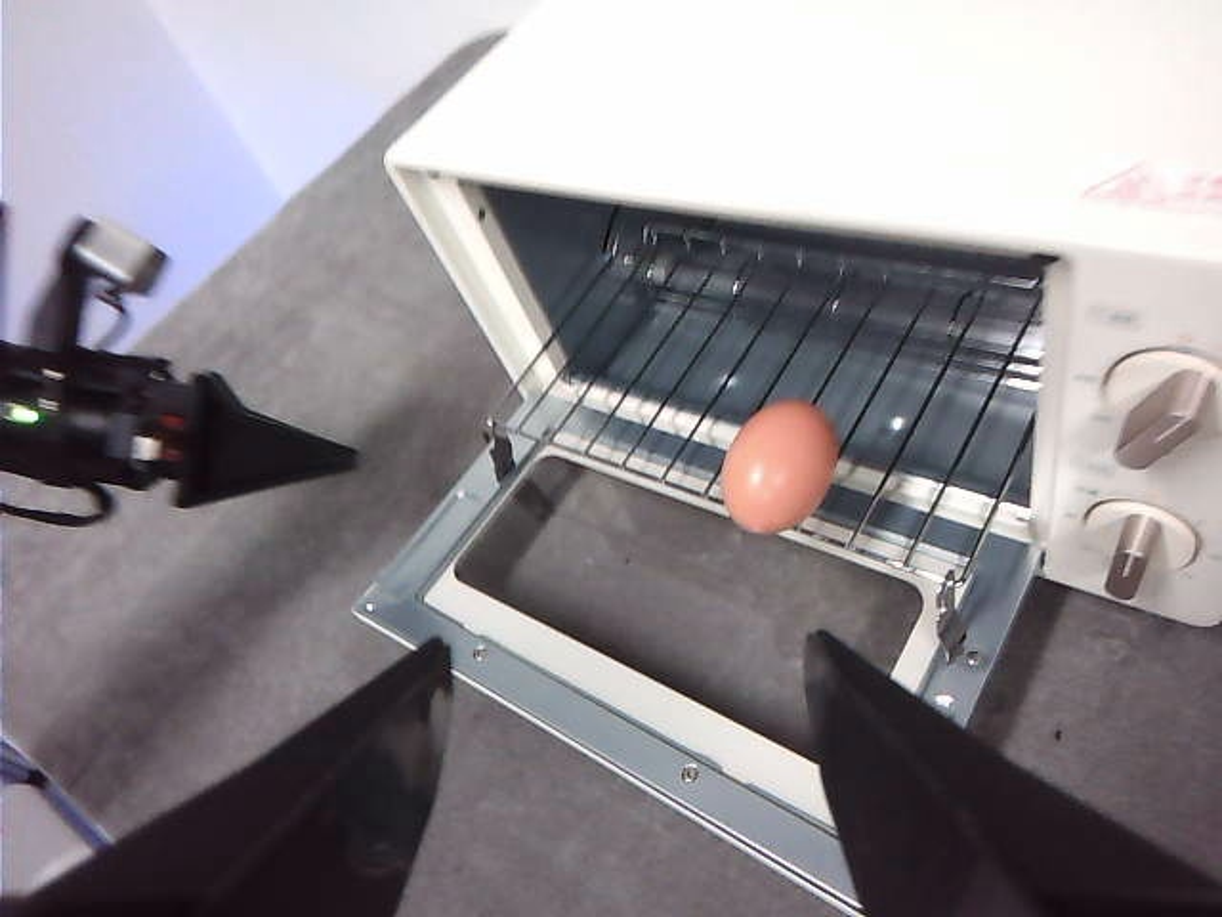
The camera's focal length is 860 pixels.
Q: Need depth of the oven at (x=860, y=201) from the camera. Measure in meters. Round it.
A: 0.28 m
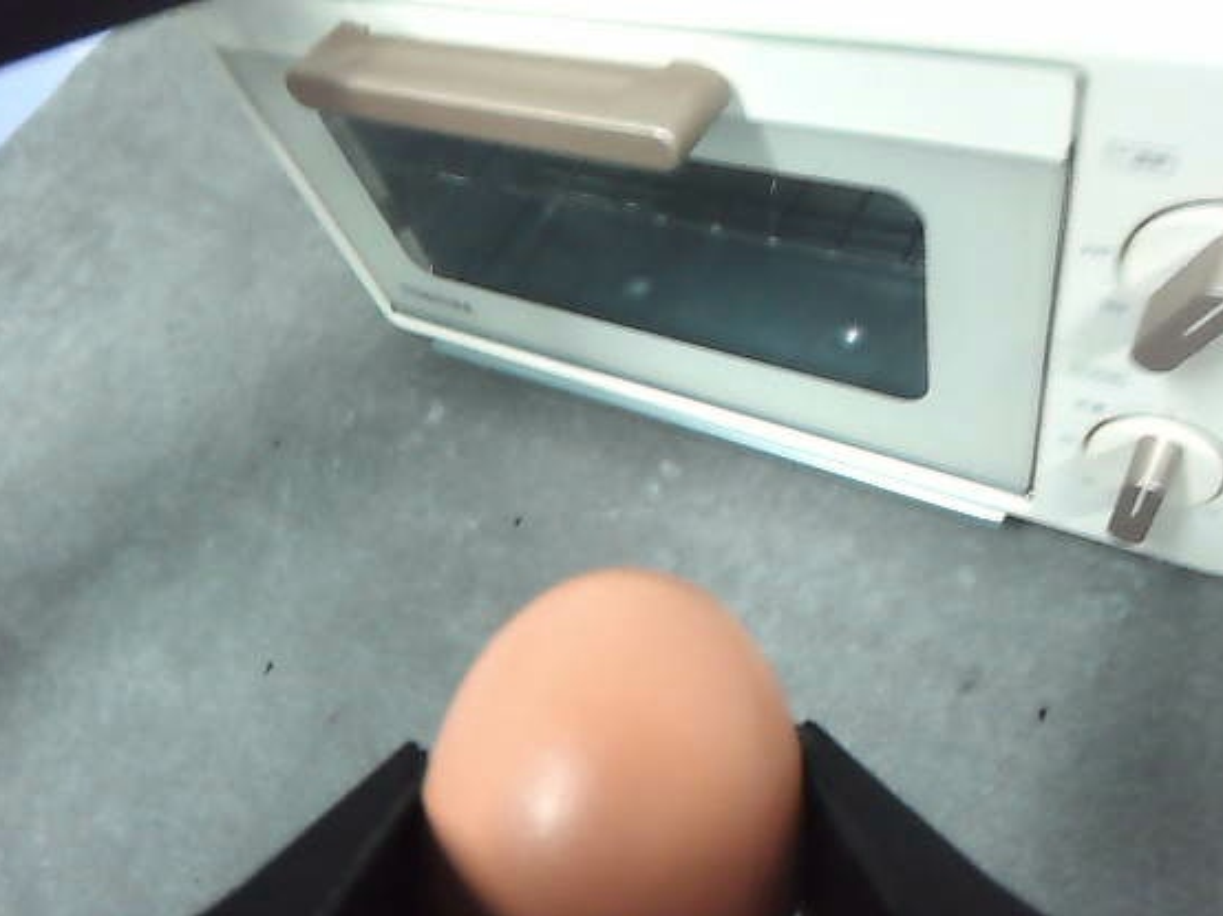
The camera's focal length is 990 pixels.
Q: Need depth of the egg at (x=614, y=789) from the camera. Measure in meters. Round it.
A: 0.09 m
